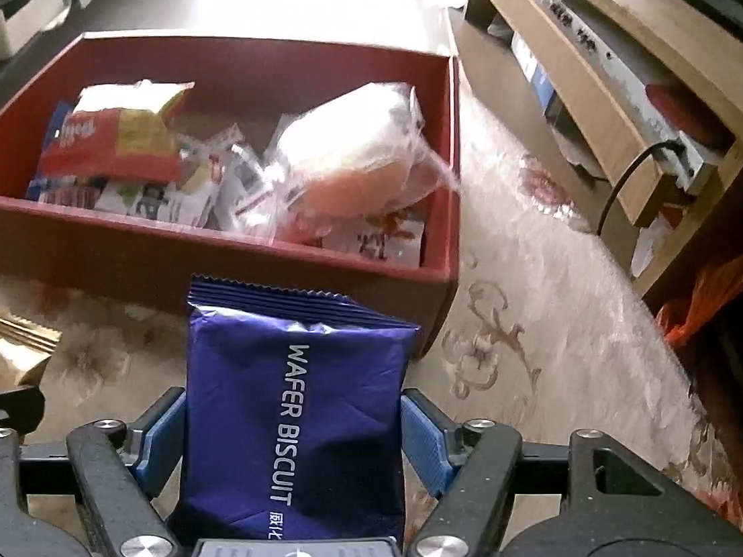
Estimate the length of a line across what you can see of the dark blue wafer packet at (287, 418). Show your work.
Actual size ~ 5.4 cm
Edges: (187, 410), (399, 427)
Apparent size = sqrt((399 - 187)**2 + (427 - 410)**2) = 213 px
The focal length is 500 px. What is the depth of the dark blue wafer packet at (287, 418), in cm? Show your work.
Depth = focal length * actual size / apparent size = 500 * 5.4 / 213 = 12.7 cm
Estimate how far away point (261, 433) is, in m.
0.122
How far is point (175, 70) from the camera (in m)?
0.324
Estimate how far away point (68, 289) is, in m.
0.263
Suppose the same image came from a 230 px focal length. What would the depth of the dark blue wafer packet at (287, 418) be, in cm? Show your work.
Depth = focal length * actual size / apparent size = 230 * 5.4 / 213 = 5.8 cm
